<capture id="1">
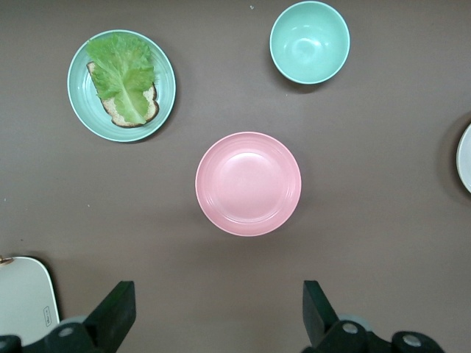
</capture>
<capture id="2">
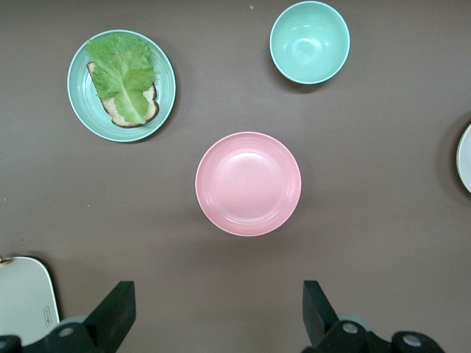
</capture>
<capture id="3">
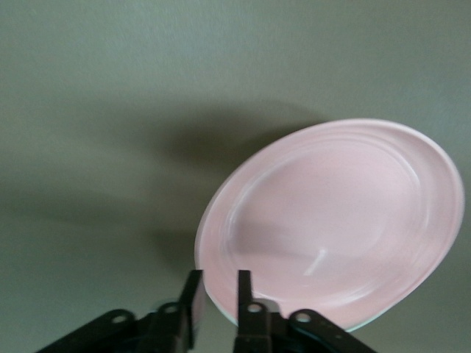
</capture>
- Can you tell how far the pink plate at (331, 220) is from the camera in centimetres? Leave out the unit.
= 23.5
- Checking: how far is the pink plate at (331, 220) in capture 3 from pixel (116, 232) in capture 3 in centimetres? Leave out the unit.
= 17.5
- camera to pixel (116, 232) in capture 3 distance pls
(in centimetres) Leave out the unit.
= 22.8
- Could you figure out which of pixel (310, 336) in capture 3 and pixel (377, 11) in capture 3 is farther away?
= pixel (377, 11) in capture 3
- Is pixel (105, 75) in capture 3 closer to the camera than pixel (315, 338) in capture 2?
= nope
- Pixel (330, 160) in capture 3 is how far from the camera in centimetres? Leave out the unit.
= 21.6
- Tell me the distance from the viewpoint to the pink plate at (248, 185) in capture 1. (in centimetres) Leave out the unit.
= 55.4
